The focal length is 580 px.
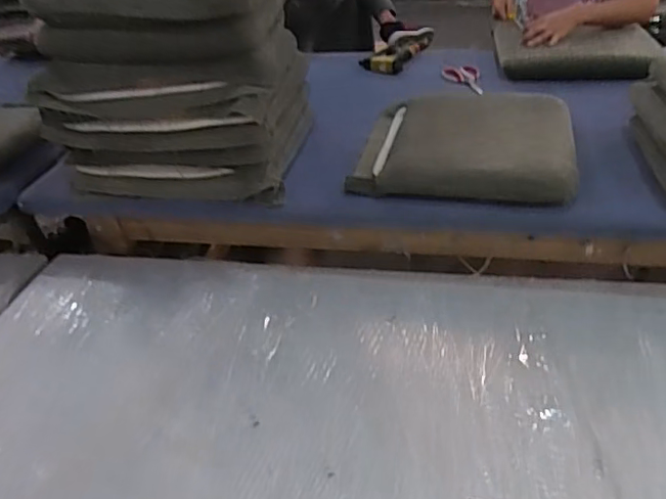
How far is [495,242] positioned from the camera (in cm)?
117.9

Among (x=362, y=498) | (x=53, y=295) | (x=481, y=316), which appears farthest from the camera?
(x=53, y=295)

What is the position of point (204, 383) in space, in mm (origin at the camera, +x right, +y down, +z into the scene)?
(-217, 226, 976)

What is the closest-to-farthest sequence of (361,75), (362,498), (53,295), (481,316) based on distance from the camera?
(362,498)
(481,316)
(53,295)
(361,75)

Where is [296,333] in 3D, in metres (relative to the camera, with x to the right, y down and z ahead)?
(-0.067, 0.155, 1.062)

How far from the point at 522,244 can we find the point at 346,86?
2.488 feet

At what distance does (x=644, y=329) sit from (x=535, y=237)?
25.8 centimetres

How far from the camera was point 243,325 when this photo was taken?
42.29 inches

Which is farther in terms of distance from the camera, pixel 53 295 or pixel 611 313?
pixel 53 295

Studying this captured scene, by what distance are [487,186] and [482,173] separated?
0.094 ft

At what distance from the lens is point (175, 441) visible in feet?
2.915

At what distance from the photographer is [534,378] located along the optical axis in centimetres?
93.5

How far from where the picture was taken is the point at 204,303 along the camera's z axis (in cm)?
113.1

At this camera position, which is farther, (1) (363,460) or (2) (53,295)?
(2) (53,295)

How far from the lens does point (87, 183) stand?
4.074 ft

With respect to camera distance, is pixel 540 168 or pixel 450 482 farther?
pixel 540 168

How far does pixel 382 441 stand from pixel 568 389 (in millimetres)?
307

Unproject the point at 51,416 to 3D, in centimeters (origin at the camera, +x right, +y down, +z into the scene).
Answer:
(-45.6, 27.1, 93.9)

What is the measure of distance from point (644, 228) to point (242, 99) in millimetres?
780

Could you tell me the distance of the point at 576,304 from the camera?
106.8 centimetres

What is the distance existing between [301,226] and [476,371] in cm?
49.3

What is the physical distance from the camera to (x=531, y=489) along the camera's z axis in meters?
0.782

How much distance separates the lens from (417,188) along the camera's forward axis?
1.166 m
